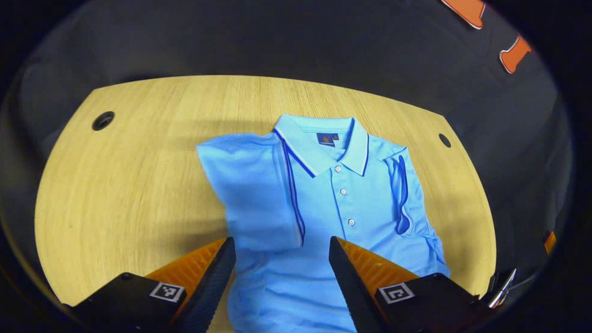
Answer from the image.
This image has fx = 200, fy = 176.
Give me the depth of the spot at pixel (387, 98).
The distance between the lens and the spot at pixel (387, 98) is 0.489 meters.
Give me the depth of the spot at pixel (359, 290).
The distance between the lens and the spot at pixel (359, 290) is 0.078 meters.
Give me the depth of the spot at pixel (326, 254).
The distance between the lens and the spot at pixel (326, 254) is 0.215 meters.
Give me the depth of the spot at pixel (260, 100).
The distance between the lens and the spot at pixel (260, 100) is 0.351 meters.
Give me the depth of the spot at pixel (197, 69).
The distance between the lens and the spot at pixel (197, 69) is 0.335 meters.
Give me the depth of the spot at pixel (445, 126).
The distance between the lens and the spot at pixel (445, 126) is 0.530 meters.
